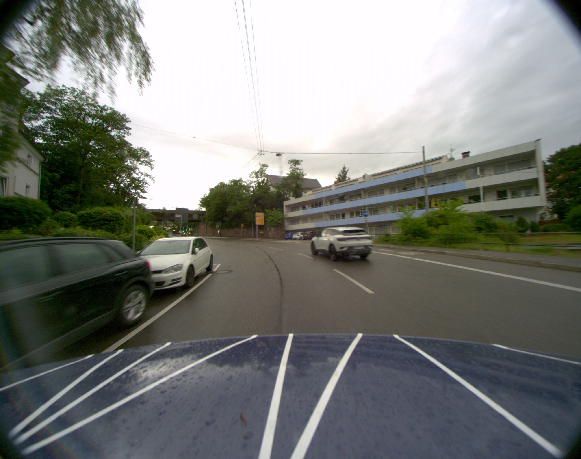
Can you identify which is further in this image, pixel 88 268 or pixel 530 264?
pixel 530 264

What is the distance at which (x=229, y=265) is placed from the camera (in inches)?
409

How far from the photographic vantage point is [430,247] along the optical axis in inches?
494

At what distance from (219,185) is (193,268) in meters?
50.9

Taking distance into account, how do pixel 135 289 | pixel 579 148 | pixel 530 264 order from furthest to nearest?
pixel 579 148
pixel 530 264
pixel 135 289

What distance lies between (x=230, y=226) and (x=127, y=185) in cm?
2461

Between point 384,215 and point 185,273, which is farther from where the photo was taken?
point 384,215

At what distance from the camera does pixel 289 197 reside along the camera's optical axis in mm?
54084

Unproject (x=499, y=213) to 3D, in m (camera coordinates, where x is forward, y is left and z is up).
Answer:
(22.60, -23.07, 2.07)

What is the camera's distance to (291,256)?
1298 cm

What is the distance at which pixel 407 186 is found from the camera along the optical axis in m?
29.4

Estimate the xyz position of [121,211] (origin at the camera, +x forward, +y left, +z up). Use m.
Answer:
(24.26, 20.19, 2.46)

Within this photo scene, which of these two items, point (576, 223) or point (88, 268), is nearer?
point (88, 268)

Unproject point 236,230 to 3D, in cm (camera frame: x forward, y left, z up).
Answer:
(5293, 1435, 34)

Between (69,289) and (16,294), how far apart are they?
48 centimetres

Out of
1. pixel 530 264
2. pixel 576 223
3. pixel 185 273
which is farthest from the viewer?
pixel 576 223

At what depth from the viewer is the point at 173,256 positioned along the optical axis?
20.5 feet

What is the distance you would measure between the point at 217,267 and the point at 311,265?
448cm

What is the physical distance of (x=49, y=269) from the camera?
2447 millimetres

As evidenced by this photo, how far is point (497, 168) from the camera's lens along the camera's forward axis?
22905 mm

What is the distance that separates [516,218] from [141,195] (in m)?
67.1

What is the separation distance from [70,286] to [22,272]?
44cm

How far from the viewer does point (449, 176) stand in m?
25.9
